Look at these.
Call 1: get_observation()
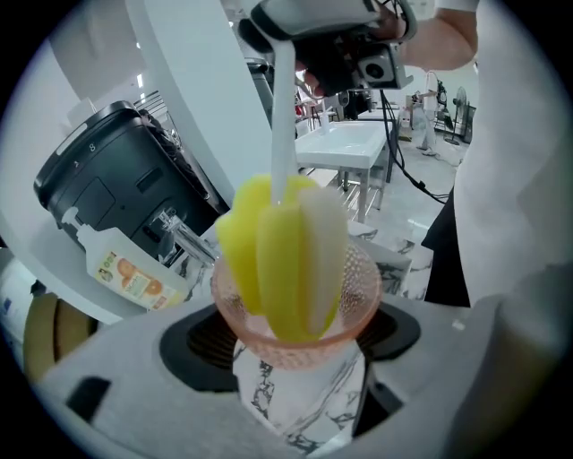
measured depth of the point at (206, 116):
24.0 centimeters
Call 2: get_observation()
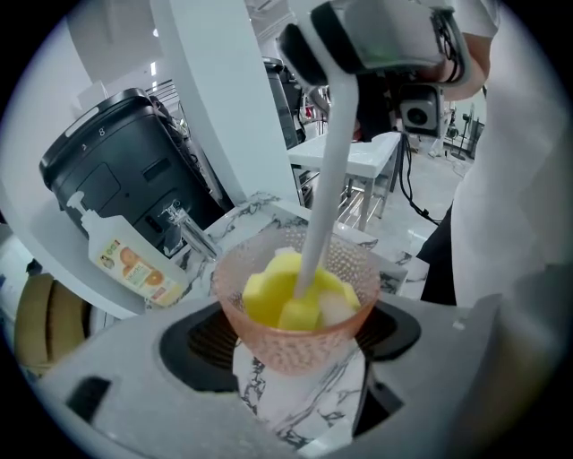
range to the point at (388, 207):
128.8 centimeters
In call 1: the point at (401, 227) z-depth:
101.3 centimeters
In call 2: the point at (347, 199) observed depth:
117.8 centimeters
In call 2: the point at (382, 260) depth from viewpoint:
18.6 centimeters
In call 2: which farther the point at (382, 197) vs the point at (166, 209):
the point at (382, 197)
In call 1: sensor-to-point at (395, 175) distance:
147.1 centimeters
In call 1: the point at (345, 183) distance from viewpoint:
102.4 centimeters
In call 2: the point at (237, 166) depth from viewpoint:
34.8 centimeters
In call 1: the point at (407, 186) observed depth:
128.3 centimeters
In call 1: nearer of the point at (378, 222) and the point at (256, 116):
the point at (256, 116)
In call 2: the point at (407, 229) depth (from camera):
104.9 centimeters
